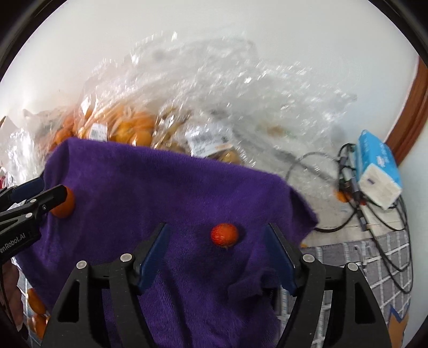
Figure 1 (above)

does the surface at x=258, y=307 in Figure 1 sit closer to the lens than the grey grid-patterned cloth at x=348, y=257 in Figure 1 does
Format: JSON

{"answer": true}

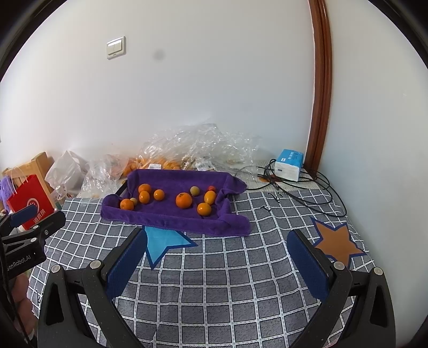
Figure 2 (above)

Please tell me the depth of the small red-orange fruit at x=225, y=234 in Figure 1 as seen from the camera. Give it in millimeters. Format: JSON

{"answer_mm": 133}

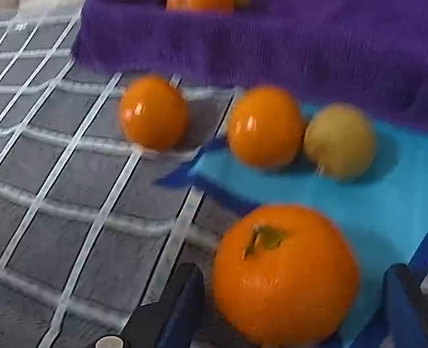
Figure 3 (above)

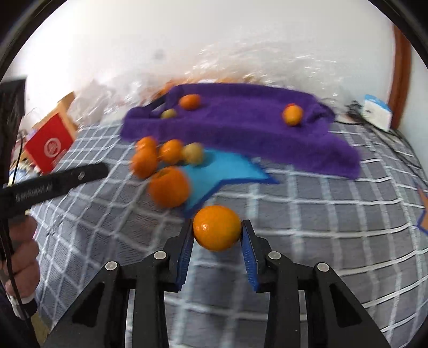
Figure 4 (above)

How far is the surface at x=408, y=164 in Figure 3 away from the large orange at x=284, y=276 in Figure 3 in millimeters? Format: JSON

{"answer_mm": 82}

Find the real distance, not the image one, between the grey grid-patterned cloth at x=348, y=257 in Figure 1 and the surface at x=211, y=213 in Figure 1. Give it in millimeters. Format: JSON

{"answer_mm": 169}

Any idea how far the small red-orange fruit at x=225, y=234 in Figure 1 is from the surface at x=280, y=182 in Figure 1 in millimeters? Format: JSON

{"answer_mm": 72}

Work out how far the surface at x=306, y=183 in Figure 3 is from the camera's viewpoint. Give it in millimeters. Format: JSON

{"answer_mm": 144}

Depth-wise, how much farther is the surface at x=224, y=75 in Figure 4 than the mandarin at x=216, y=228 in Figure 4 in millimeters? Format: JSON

{"answer_mm": 285}

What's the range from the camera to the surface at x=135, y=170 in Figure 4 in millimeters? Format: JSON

{"answer_mm": 185}

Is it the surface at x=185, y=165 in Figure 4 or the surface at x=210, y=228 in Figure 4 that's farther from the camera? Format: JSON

{"answer": "surface at x=185, y=165 in Figure 4"}

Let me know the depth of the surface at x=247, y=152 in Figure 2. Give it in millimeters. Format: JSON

{"answer_mm": 560}

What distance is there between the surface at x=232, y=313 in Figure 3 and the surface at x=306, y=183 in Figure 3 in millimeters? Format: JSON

{"answer_mm": 66}

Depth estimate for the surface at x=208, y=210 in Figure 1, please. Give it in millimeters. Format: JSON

{"answer_mm": 163}

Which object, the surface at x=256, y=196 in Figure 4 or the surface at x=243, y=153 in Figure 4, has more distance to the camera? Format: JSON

{"answer": "surface at x=243, y=153 in Figure 4"}

